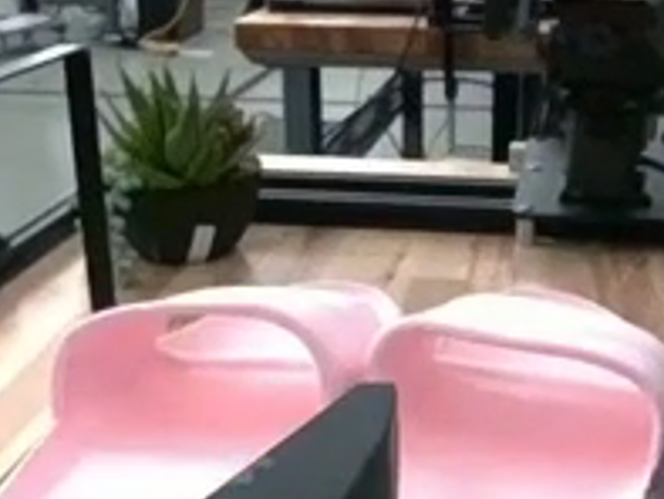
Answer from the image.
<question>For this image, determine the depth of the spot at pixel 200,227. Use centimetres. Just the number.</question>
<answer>72.1</answer>
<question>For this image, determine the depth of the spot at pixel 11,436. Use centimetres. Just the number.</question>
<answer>52.2</answer>
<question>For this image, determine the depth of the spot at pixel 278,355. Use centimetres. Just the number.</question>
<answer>36.9</answer>
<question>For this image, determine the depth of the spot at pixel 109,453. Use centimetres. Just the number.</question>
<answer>37.0</answer>
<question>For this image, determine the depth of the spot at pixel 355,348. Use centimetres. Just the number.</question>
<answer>36.4</answer>
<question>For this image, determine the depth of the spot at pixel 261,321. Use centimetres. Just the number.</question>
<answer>36.3</answer>
